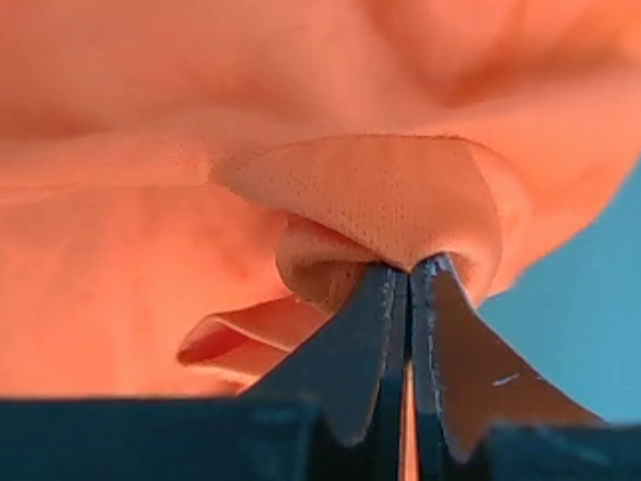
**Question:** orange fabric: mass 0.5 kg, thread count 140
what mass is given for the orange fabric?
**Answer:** the orange fabric's mass is given as 0.5 kg.

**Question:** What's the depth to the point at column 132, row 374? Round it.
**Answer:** 30 centimetres

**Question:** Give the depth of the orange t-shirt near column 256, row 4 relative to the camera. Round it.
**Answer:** 27 centimetres

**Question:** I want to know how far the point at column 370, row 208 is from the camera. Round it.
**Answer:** 15 centimetres

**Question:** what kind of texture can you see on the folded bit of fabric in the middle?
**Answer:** tiny dots, like a fine mesh

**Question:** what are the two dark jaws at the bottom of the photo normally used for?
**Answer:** they're used for gripping and picking things up.

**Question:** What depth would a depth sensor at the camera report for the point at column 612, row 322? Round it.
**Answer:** 38 centimetres

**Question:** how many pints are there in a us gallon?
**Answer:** there are 8 pints in a us gallon.

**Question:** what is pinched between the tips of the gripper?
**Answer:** a fold of the orange fabric

